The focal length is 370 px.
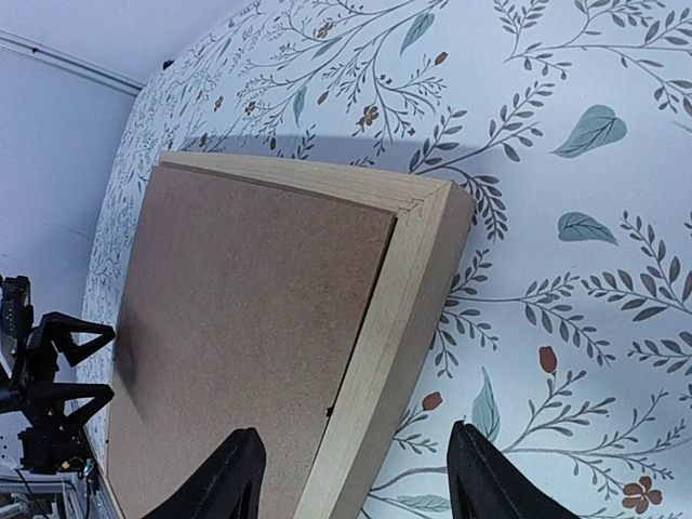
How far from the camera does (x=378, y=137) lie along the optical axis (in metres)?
0.185

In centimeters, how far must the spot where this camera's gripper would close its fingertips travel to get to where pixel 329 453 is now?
5.5

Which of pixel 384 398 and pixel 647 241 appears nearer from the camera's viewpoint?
pixel 647 241

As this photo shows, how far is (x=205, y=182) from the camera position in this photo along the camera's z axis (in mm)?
247

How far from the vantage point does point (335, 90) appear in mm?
215

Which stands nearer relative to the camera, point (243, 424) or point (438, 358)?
point (438, 358)

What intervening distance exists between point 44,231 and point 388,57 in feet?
2.623

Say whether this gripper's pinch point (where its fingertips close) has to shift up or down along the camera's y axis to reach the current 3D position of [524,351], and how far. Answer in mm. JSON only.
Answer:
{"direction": "up", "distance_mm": 18}

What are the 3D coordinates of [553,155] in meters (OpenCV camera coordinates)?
(0.080, -0.040, 0.125)

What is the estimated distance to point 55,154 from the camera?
1.975 ft

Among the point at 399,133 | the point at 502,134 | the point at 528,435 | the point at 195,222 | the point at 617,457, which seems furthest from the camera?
the point at 195,222

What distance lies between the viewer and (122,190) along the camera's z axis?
1.774 feet

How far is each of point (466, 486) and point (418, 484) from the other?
0.232 ft

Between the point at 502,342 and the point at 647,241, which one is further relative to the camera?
the point at 502,342

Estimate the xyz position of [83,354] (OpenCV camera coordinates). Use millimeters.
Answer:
(-299, 109, 334)

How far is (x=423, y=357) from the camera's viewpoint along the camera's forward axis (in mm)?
144

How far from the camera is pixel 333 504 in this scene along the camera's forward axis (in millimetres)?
133

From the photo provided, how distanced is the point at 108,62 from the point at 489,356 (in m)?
0.856

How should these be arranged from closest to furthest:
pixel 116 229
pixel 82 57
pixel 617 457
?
1. pixel 617 457
2. pixel 116 229
3. pixel 82 57

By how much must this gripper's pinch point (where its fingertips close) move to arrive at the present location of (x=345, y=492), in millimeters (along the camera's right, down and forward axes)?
(-2, 47, 42)

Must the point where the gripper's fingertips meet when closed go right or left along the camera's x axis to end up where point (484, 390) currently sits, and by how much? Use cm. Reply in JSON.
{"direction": "right", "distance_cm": 5.1}

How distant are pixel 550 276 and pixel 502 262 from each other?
0.066ft

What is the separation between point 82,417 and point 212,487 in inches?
12.08

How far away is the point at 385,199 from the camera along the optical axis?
0.468 ft

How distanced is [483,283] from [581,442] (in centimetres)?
7.1

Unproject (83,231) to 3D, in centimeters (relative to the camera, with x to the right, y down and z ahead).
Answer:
(-58.6, -5.7, 67.3)

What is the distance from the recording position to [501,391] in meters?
0.123
